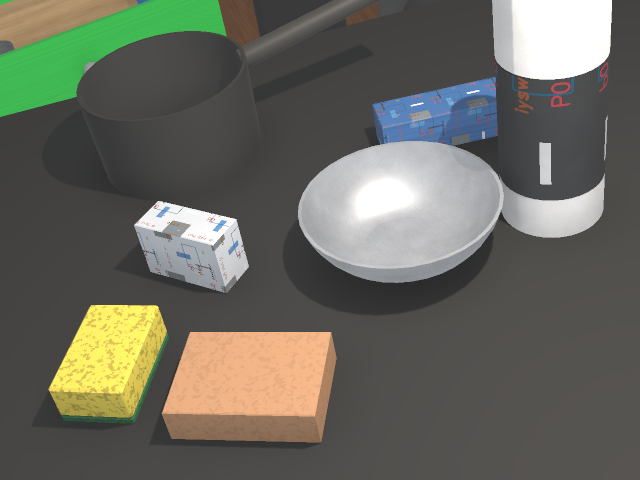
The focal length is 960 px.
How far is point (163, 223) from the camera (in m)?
0.825
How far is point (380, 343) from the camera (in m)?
0.754
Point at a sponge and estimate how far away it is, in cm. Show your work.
Pixel: (110, 364)
Edge pixels: (85, 421), (132, 305)
Size in pixels = √((132 − 85)² + (421 − 305)²) = 125 px
Physical size ≈ 9.8 cm
Distance from the camera = focal length × physical size / size in pixels = 960 × 9.8 / 125 = 75.3 cm
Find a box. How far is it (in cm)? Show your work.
Pixel: (252, 387)
Edge pixels: (172, 383), (330, 387)
Size in pixels = √((330 − 172)² + (387 − 383)²) = 158 px
Physical size ≈ 11.7 cm
Distance from the camera = focal length × physical size / size in pixels = 960 × 11.7 / 158 = 71.1 cm
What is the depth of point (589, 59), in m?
0.715
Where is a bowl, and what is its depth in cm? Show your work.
Pixel: (401, 210)
Edge pixels: (303, 231), (502, 191)
Size in pixels = √((502 − 303)² + (231 − 191)²) = 203 px
Physical size ≈ 16.8 cm
Distance from the camera = focal length × physical size / size in pixels = 960 × 16.8 / 203 = 79.4 cm
